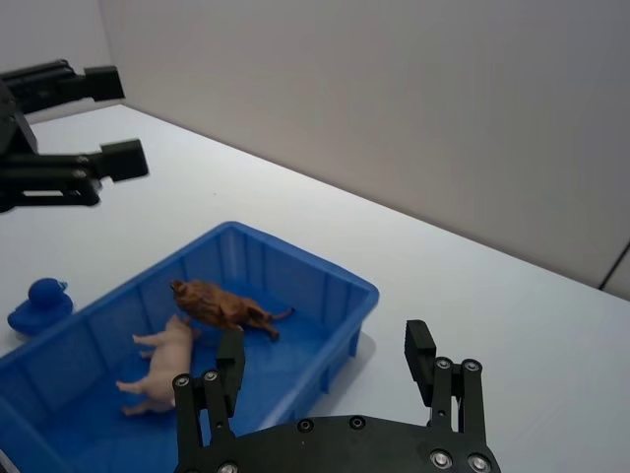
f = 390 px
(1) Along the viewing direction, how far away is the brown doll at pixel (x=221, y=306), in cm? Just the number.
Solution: 32.8
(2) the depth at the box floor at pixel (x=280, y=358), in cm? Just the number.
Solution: 35.1
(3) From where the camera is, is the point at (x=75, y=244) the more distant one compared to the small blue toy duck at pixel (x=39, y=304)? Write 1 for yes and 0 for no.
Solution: 1
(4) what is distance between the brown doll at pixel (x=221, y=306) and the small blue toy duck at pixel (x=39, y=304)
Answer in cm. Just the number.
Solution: 17.5
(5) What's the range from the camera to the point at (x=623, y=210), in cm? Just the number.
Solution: 41.6
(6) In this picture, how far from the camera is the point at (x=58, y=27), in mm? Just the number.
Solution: 713
